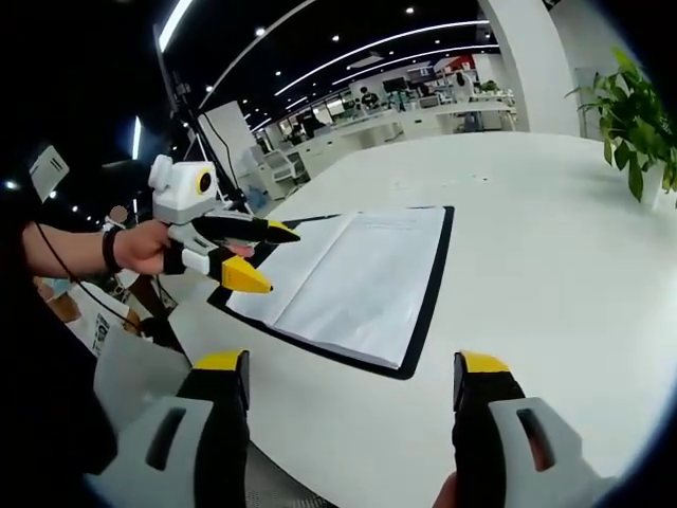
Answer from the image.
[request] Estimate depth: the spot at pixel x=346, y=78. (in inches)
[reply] 173.9in
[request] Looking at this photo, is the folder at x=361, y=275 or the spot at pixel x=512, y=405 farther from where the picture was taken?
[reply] the folder at x=361, y=275
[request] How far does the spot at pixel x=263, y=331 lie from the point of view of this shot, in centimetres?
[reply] 30.8cm
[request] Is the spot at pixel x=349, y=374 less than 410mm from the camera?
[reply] yes
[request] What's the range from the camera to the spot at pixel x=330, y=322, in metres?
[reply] 0.265m
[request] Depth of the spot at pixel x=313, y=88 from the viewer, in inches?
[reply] 176.6in
